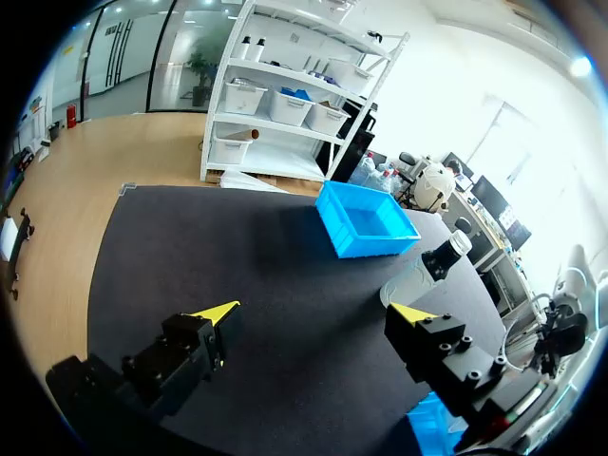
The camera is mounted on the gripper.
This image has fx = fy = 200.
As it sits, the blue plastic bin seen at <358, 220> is 0.07m tall.
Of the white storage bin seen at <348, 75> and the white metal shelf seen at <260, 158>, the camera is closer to the white storage bin.
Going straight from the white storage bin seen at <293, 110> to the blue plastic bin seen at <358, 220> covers 1.10m.
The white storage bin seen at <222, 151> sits 1.30m from the camera.
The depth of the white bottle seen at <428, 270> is 0.29m.
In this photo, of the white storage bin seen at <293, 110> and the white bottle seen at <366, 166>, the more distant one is the white bottle.
